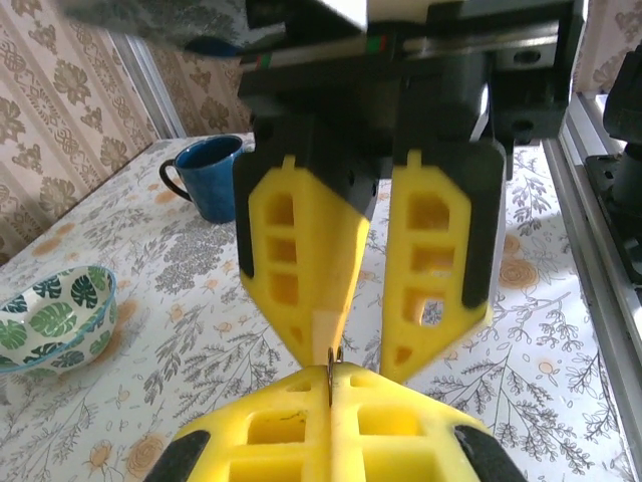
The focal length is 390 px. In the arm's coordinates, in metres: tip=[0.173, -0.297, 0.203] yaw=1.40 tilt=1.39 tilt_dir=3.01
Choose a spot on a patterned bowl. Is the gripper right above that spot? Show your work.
Patterned bowl: pixel (54, 330)
Going straight down, the gripper lands: below the picture
Error right in the picture ≈ -0.318 m
Error up in the picture ≈ 0.204 m
Picture right, in the arm's axes = (cos(yaw), sin(yaw)) = (cos(1.40), sin(1.40)) = (0.170, 0.985)
Picture up, in the arm's axes = (-sin(yaw), cos(yaw)) = (-0.985, 0.170)
Move = error right × picture right + error up × picture up = -0.318 × (0.170, 0.985) + 0.204 × (-0.985, 0.170) = (-0.255, -0.279) m
Goal = tip + move = (0.173, -0.297) + (-0.255, -0.279) = (-0.082, -0.576) m
Distance to move = √((-0.255)² + (-0.279)²) = 0.378 m
Lined up (within 0.02 m)? 0.378 ≥ 0.02, so no
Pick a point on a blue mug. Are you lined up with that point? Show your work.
Blue mug: pixel (208, 176)
Going straight down, the gripper lands: below the picture
Error right in the picture ≈ -0.166 m
Error up in the picture ≈ 0.360 m
Picture right, in the arm's axes = (cos(yaw), sin(yaw)) = (cos(1.40), sin(1.40)) = (0.170, 0.985)
Picture up, in the arm's axes = (-sin(yaw), cos(yaw)) = (-0.985, 0.170)
Move = error right × picture right + error up × picture up = -0.166 × (0.170, 0.985) + 0.360 × (-0.985, 0.170) = (-0.383, -0.102) m
Goal = tip + move = (0.173, -0.297) + (-0.383, -0.102) = (-0.210, -0.399) m
Distance to move = √((-0.383)² + (-0.102)²) = 0.396 m
Lined up (within 0.02 m)? 0.396 ≥ 0.02, so no
